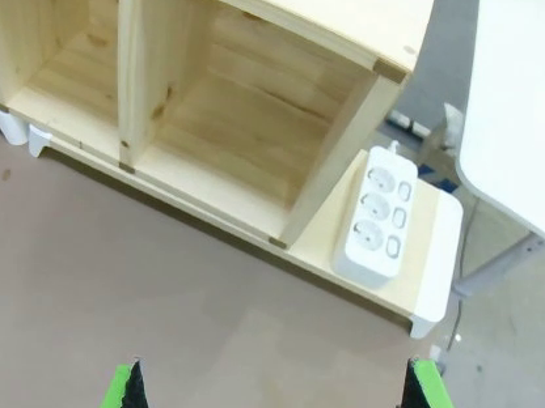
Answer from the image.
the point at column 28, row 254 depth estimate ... 0.50 m.
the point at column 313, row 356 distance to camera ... 0.53 m.
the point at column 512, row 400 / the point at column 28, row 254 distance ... 1.74 m.
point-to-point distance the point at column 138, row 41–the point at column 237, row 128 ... 0.23 m.
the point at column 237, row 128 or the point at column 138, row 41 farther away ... The point at column 237, row 128.
